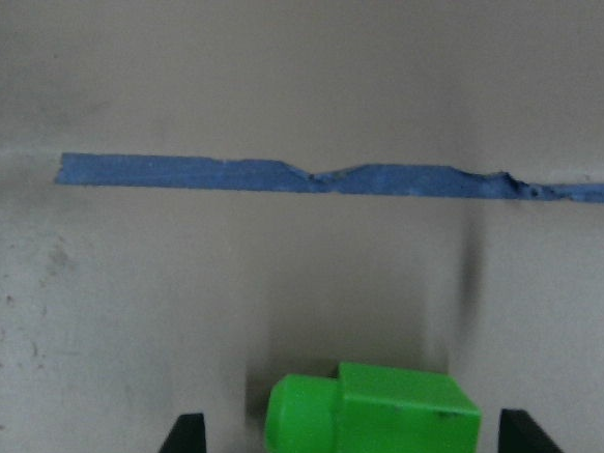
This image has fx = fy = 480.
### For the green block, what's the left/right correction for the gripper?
For the green block: 6 millimeters to the right.

